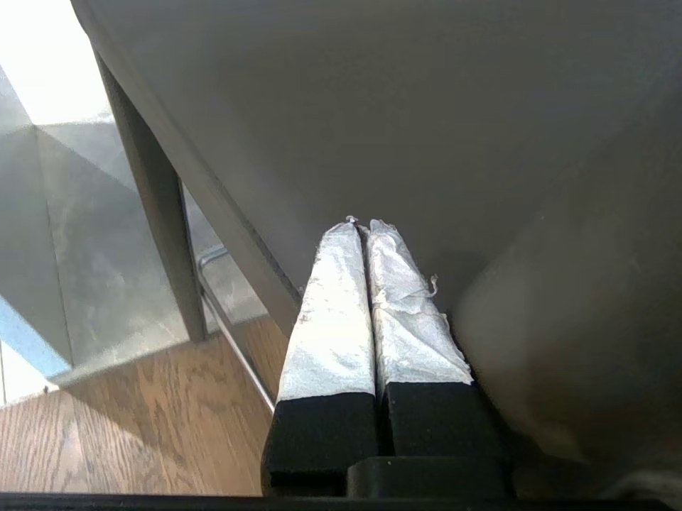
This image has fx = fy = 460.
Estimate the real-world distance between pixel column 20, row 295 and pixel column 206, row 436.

12.8 inches

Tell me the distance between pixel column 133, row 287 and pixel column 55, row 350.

7.1 inches

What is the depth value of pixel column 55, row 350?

25.6 inches

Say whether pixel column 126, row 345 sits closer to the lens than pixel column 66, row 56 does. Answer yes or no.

yes

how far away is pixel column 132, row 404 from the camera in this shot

27.3 inches

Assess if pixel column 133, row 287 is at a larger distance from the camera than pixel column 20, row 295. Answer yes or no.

yes

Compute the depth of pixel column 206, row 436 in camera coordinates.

27.0 inches

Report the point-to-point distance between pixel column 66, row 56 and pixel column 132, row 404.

35.0 inches

